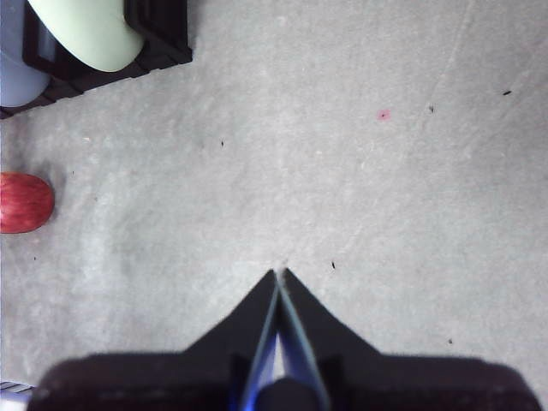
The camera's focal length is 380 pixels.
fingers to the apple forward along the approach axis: 302 millimeters
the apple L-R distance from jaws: left 290 millimeters
